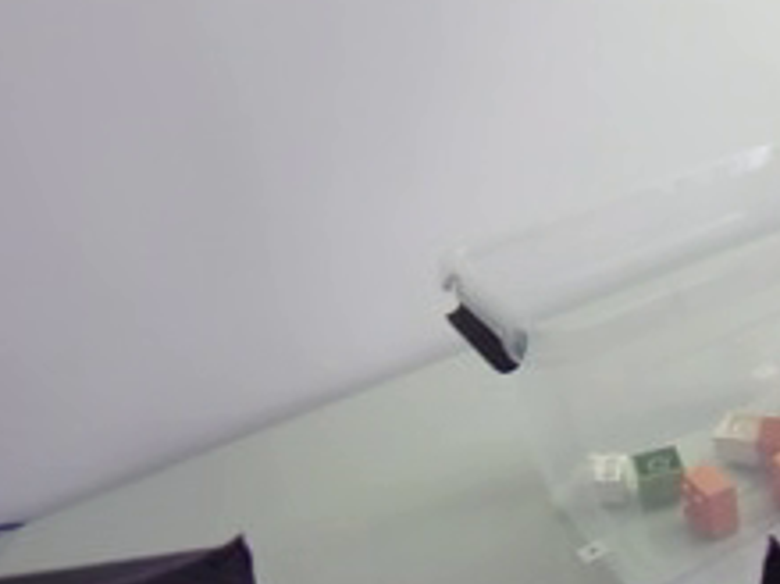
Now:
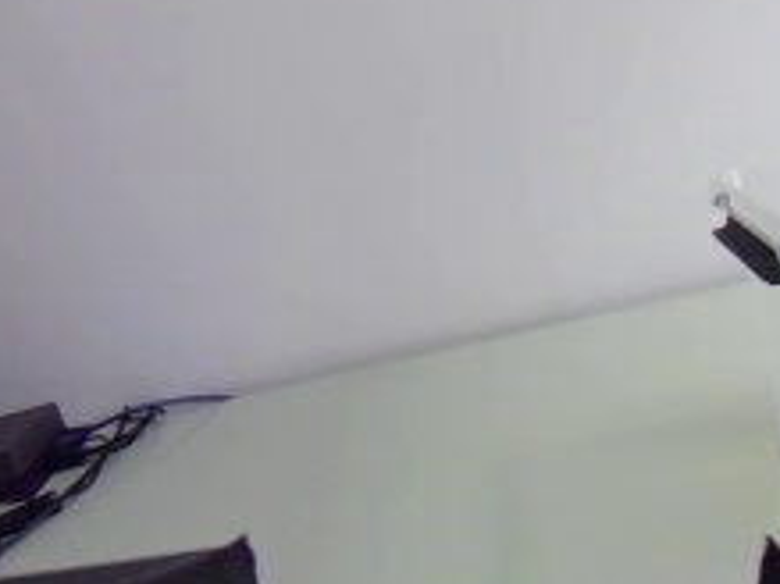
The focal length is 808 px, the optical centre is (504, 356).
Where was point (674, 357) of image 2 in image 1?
[443, 425]
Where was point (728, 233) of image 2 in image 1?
[459, 318]
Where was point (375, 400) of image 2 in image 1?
[160, 509]
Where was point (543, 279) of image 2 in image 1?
[306, 362]
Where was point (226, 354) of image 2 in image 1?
[11, 480]
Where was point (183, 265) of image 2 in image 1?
out of view
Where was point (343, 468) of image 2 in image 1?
out of view
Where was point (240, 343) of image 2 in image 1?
[22, 467]
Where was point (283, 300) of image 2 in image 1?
[56, 419]
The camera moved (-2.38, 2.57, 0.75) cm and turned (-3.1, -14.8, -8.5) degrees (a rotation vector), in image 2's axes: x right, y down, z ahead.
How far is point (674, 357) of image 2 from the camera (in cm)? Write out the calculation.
In image 1: (443, 425)
Lens distortion: small
Without the rotation = (443, 425) rotated by (3.1, 14.8, 8.5) degrees = (646, 387)
Disparity in y = 387 - 357 = 30 px
Pixels from centre = 387 - 356 = 31 px
Depth = (focal length × move down - pixels from centre × move ahead) / disparity = (808 × 2.57 - 31 × 0.75) / 30 = (2076.56 - 23.25) / 30 = 2053.31 / 30 = 68.4 cm
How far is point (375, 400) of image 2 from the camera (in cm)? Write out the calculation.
In image 1: (160, 509)
Lens distortion: too large to triangulate
Depth by eye ≈ 73.1 cm
